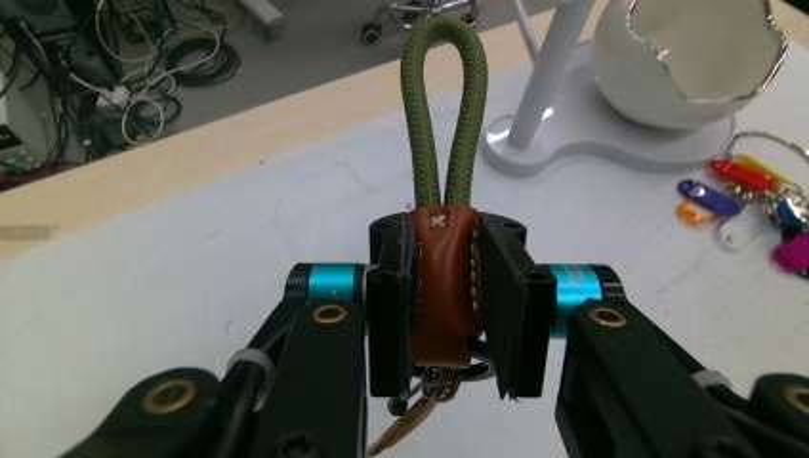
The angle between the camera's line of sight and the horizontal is 59°.
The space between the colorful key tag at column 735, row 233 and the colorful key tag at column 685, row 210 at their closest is 0.9 centimetres.
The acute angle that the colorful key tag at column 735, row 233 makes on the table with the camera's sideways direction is 30°.
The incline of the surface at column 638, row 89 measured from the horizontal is 78°.
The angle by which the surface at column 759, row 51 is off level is 71°.
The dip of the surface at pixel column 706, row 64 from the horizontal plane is 63°.
